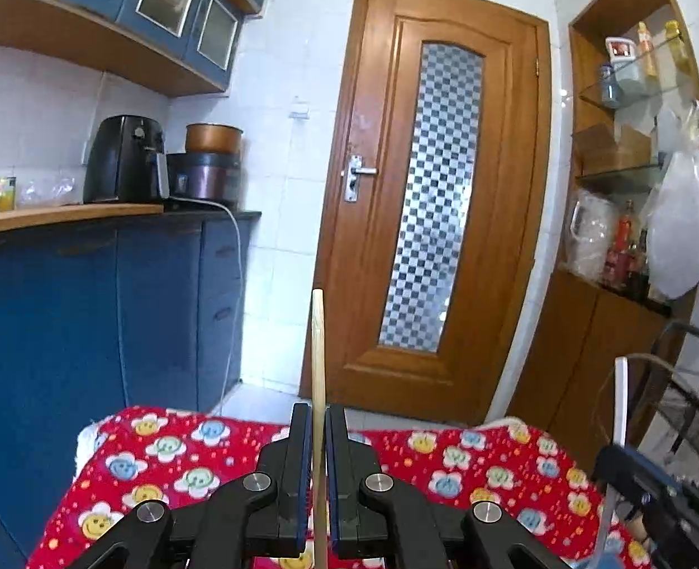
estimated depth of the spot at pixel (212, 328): 46.0 inches
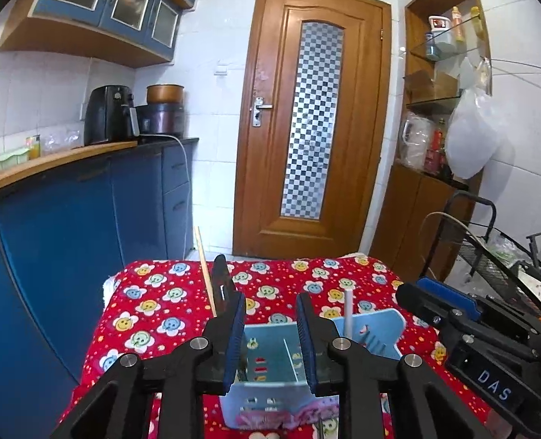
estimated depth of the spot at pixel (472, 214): 22.0 inches
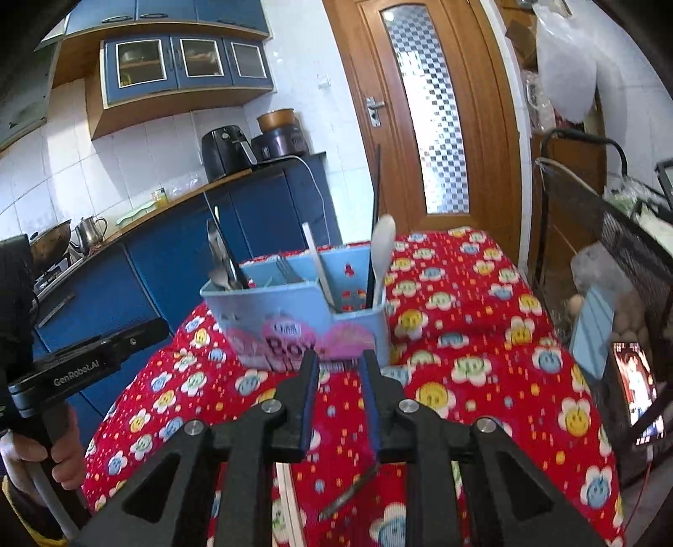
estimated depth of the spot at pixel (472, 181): 45.7 inches
